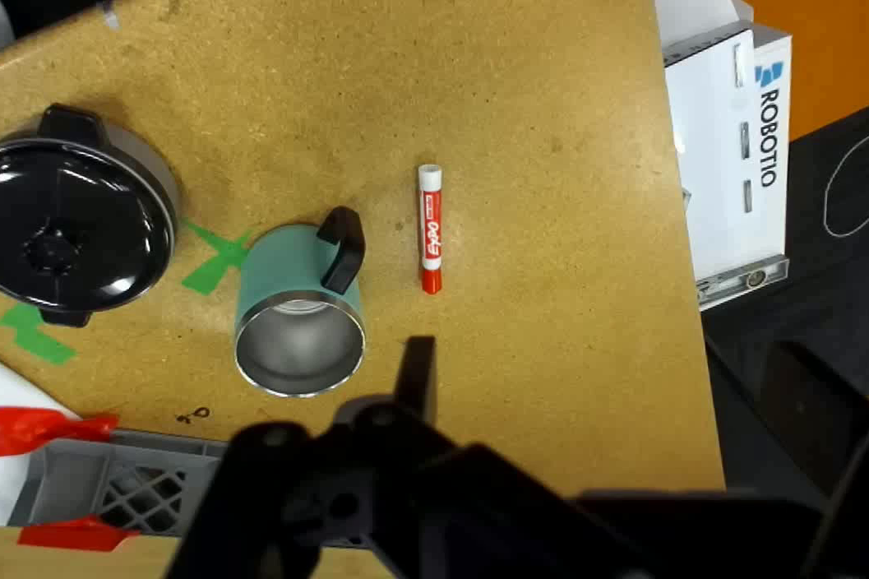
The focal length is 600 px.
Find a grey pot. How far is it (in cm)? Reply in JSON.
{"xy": [159, 170], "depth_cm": 42.4}
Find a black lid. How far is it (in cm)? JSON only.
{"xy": [71, 208], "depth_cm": 37.0}
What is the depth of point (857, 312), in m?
1.930
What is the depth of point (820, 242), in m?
1.708
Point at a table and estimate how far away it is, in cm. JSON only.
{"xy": [557, 193], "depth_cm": 54.2}
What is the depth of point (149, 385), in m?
0.549
